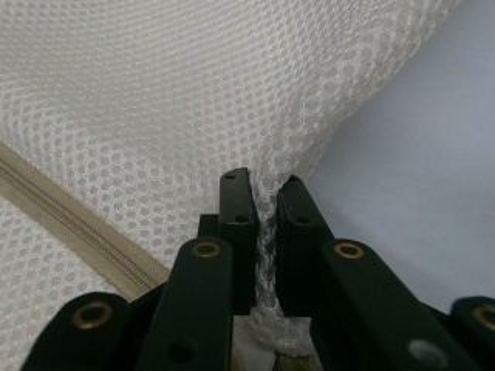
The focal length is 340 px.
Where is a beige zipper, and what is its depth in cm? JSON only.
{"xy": [113, 255], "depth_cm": 11.7}
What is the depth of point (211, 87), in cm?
16.0
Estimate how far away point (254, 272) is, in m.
0.08
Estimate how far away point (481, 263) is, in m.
0.13
